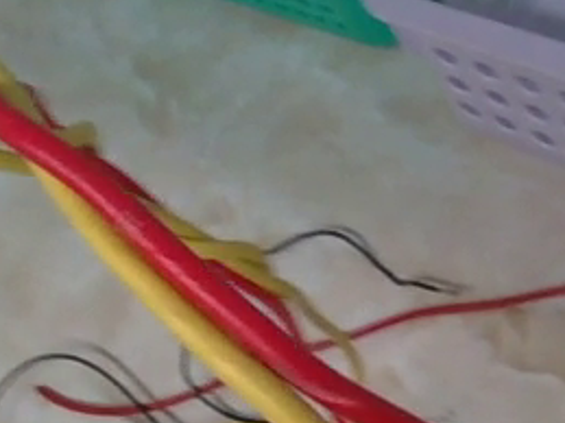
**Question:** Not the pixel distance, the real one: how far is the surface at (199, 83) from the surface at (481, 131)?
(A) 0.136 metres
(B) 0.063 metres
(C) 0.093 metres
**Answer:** A

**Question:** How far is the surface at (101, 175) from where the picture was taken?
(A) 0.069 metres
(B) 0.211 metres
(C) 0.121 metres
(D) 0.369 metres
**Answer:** A

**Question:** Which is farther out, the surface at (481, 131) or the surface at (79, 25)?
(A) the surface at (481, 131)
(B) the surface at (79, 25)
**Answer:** B

